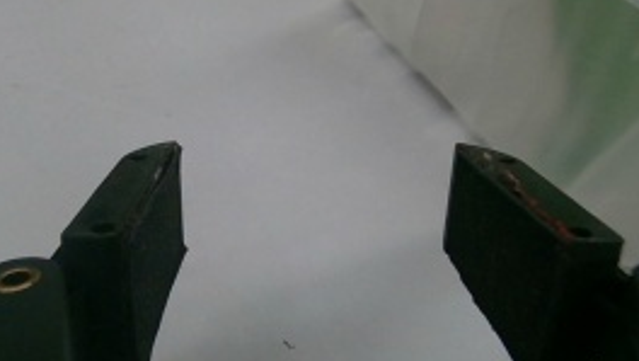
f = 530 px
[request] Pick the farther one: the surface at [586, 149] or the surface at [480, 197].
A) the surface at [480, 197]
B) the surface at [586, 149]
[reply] B)
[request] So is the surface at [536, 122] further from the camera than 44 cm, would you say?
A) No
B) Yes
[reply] A)
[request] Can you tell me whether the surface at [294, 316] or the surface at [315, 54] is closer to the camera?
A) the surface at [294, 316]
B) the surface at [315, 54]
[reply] A)
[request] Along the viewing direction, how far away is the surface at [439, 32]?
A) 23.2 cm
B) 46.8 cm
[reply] A)
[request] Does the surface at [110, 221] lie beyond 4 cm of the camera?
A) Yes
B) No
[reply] A)
